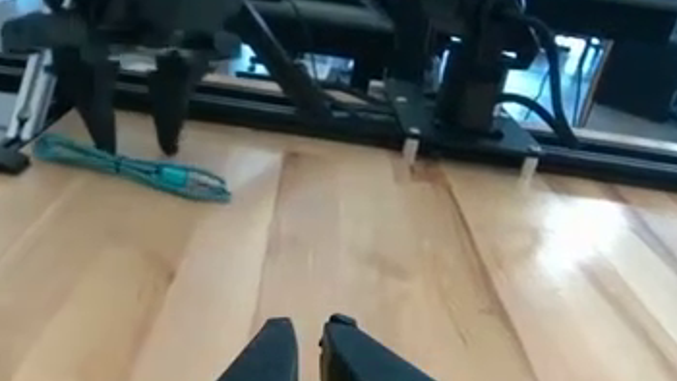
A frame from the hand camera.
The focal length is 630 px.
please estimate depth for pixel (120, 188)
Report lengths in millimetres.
414 mm
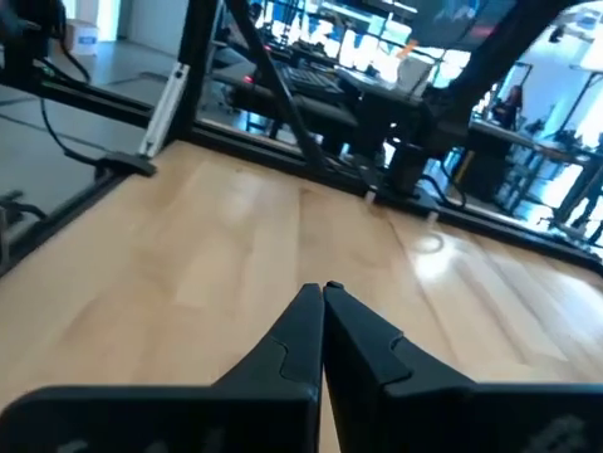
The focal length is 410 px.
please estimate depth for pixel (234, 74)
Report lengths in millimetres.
890 mm
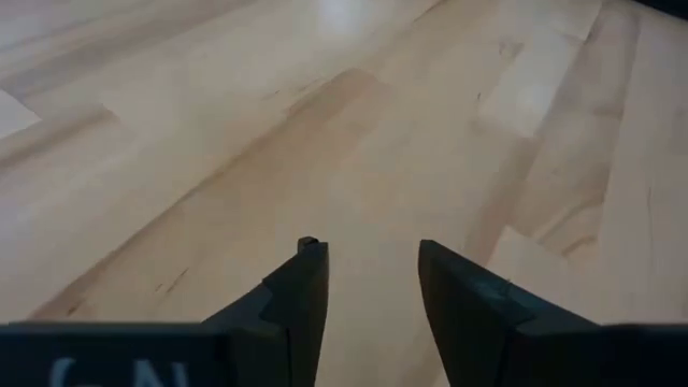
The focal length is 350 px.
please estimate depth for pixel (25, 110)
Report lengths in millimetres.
190 mm
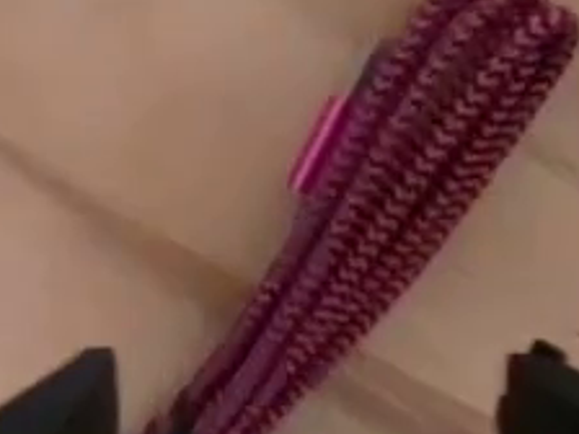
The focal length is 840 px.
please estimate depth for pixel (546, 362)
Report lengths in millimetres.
103 mm
